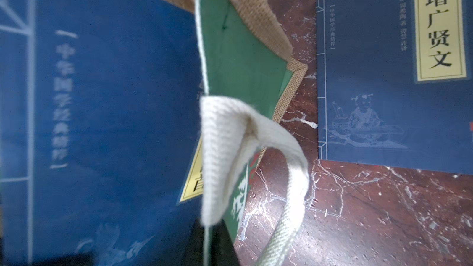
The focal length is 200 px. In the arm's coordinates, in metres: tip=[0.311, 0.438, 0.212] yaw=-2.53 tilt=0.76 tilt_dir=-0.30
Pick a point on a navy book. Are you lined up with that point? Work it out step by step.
Navy book: pixel (407, 106)
Spot straight below the gripper: (283, 171)
Gap right in the picture: about 0.122 m
Gap up in the picture: about 0.070 m
Picture right, in the arm's axes = (cos(yaw), sin(yaw)) = (cos(-2.53), sin(-2.53)) = (-0.819, -0.574)
Picture up, in the arm's axes = (-sin(yaw), cos(yaw)) = (0.574, -0.819)
Move = gap right * picture right + gap up * picture up = 0.122 * (-0.819, -0.574) + 0.070 * (0.574, -0.819) = (-0.060, -0.127) m
Goal = tip + move = (0.311, 0.438) + (-0.060, -0.127) = (0.251, 0.311) m
Length of the move = sqrt((-0.060)^2 + (-0.127)^2) = 0.140 m
Lined up (within 0.02 m)? 0.140 >= 0.02, so no
